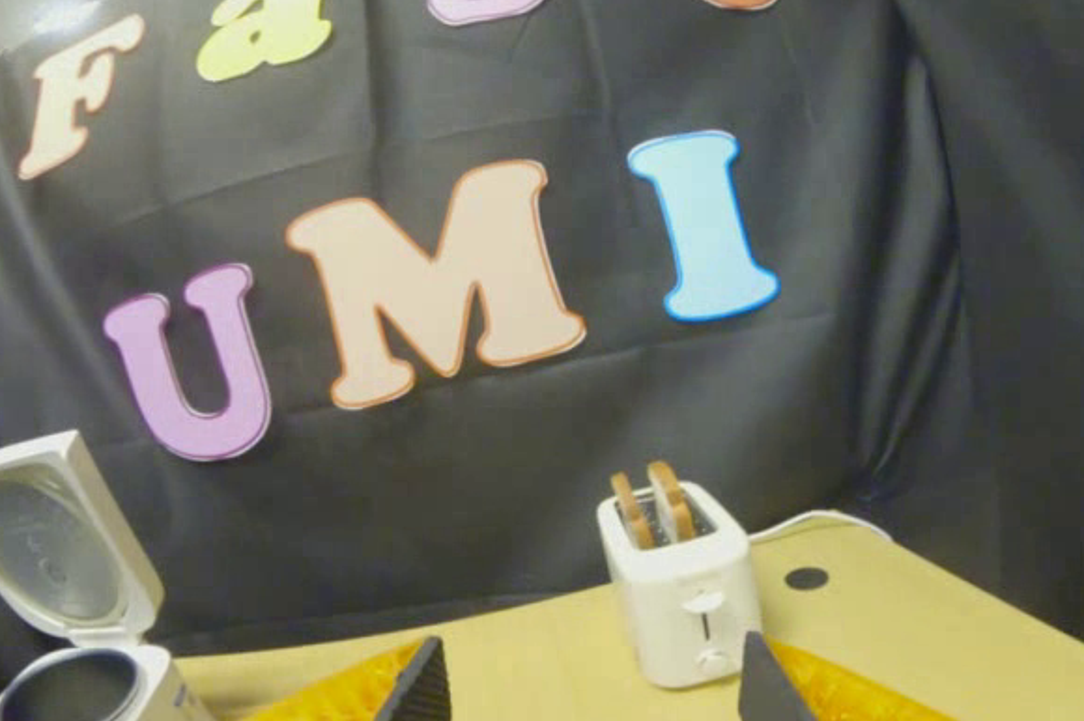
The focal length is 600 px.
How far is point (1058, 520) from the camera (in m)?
0.77
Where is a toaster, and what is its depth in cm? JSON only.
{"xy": [681, 589], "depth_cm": 50.8}
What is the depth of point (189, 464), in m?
0.73
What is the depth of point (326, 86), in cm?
69.7
